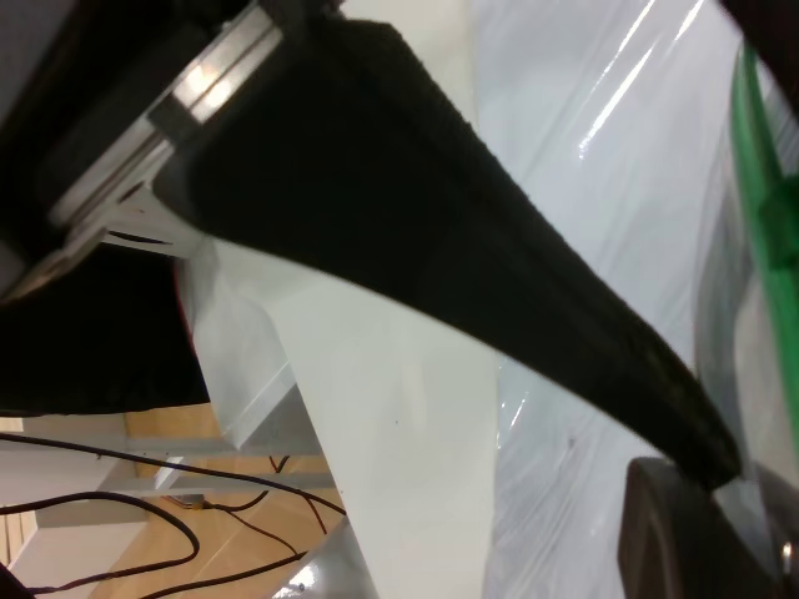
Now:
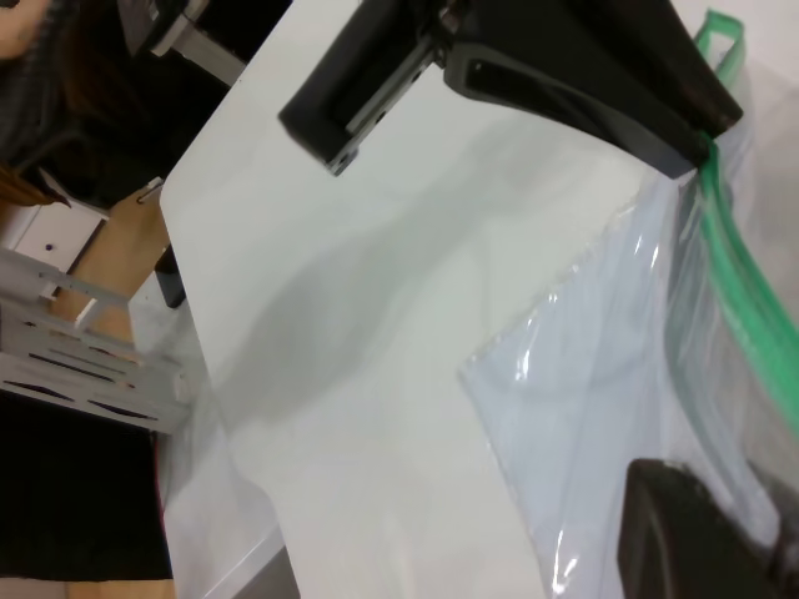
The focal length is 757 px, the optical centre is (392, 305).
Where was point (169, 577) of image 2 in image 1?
[206, 400]
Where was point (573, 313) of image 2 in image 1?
[610, 47]
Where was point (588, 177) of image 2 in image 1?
out of view
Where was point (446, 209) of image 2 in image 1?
out of view
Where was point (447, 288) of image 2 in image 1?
[447, 40]
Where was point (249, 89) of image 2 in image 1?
out of view
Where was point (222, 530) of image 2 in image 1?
[251, 350]
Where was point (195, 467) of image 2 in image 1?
[217, 289]
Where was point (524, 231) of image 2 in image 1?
out of view
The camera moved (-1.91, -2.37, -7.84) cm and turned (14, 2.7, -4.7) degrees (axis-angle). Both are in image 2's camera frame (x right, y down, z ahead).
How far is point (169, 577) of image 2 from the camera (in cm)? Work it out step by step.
Same point in image 1: (206, 400)
Lens distortion: small
Corrected for the turn = (206, 400) rotated by (-14, -2.7, 4.7) degrees = (139, 582)
Shift in x = 139 - 169 = -30 px
Pixels from centre = 139 - 392 = -253 px
Depth = (focal length * move right - pixels from centre * move ahead) / shift = (757 * (-1.91) - (-253) * (-7.84)) / (-30) = (-1445.87 - 1983.52) / (-30) = -3429.39 / (-30) = 114.3 cm
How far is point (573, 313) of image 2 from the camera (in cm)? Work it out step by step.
Same point in image 1: (610, 47)
Lens distortion: small
Corrected for the turn = (610, 47) rotated by (-14, -2.7, 4.7) degrees = (574, 259)
Shift in y = 259 - 313 = -54 px
Pixels from centre = 259 - 305 = -46 px
Depth = (focal length * move down - pixels from centre * move ahead) / shift = (757 * (-2.37) - (-46) * (-7.84)) / (-54) = (-1794.09 - 360.64) / (-54) = -2154.73 / (-54) = 39.9 cm
